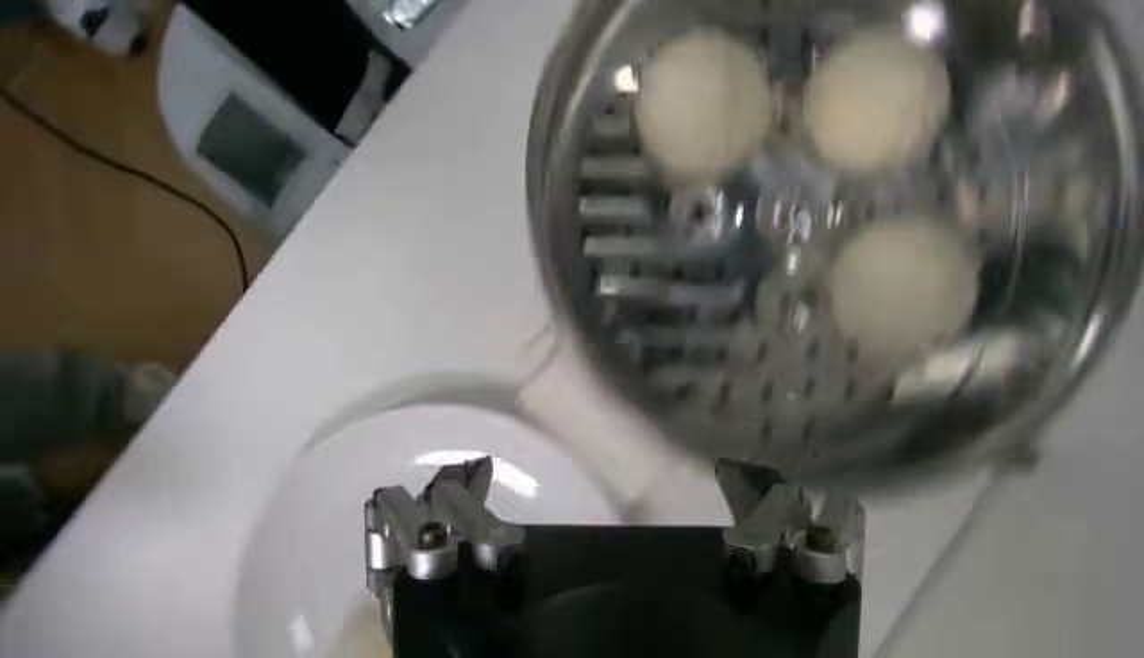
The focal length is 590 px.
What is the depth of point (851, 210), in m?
0.343
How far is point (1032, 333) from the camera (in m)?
0.311
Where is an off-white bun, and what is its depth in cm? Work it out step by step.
Pixel: (705, 113)
Edges: (656, 161), (748, 49)
Apparent size = sqrt((748 - 656)**2 + (161 - 49)**2) = 145 px
True size ~ 7.5 cm
Distance from the camera = focal length * true size / apparent size = 590 * 7.5 / 145 = 30.5 cm
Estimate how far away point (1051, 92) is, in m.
0.309
